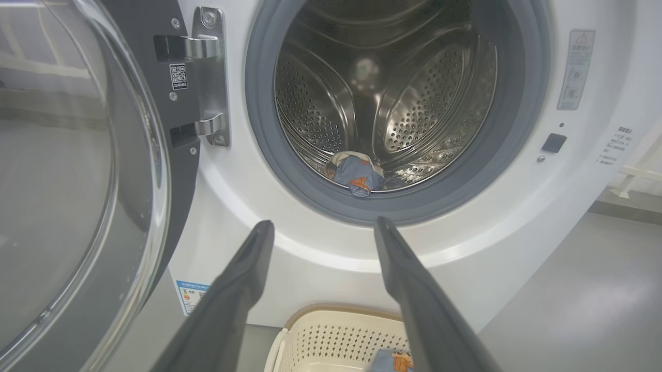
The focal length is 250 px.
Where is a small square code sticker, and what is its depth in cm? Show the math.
Location: (178, 67)
Edge pixels: (177, 64), (180, 89)
Size in the image = √((180 − 177)² + (89 − 64)²) = 25 px
Actual size ≈ 2.0 cm
Distance = focal length × actual size / size in the image = 250 × 2.0 / 25 = 20.0 cm
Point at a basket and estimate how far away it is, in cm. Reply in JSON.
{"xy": [329, 340], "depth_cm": 47.0}
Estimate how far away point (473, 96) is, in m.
0.586
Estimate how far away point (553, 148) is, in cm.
30.5
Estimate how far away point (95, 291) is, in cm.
16.1
